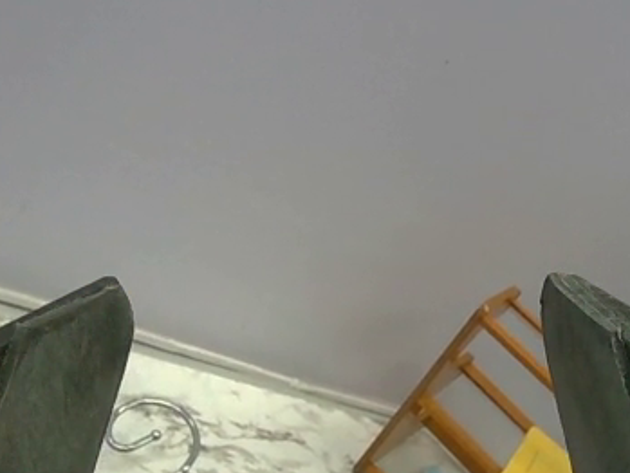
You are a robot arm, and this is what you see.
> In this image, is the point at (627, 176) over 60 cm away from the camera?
yes
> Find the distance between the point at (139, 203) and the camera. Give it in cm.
Depth: 83.8 cm.
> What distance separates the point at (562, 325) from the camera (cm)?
Estimated at 13.3 cm.
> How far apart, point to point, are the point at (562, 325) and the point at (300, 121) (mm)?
~677 mm
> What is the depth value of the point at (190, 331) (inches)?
Its depth is about 37.7 in.
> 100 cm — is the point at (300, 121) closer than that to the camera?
yes
